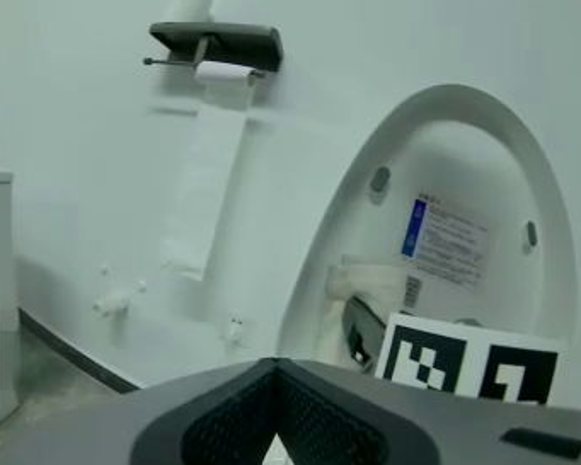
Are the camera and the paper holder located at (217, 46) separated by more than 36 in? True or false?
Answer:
false
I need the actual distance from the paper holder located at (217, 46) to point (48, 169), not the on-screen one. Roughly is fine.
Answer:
about 67 cm
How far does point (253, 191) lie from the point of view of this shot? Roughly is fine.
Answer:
about 53 cm
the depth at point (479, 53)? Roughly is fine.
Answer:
about 42 cm
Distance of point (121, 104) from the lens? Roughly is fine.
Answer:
about 55 cm
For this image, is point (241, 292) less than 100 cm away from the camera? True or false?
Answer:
true
